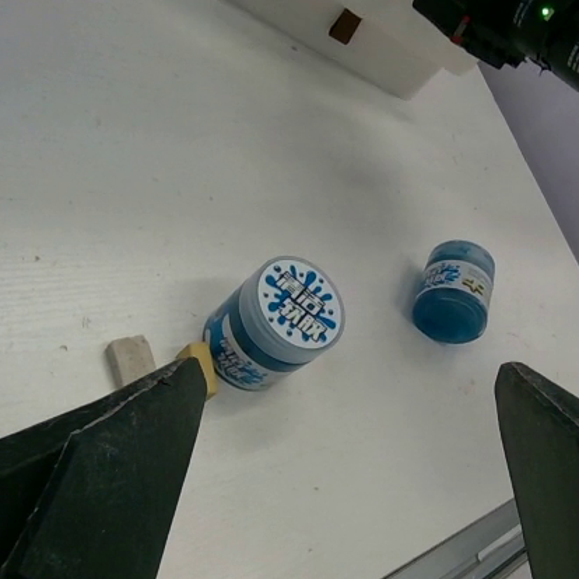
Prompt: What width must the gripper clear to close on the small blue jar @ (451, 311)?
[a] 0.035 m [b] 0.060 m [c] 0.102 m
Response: b

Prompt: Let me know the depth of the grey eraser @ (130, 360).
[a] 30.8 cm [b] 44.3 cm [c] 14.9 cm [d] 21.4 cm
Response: a

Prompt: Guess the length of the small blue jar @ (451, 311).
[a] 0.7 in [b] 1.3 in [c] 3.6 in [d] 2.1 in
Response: c

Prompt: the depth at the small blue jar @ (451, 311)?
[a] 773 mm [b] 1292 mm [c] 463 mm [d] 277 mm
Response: c

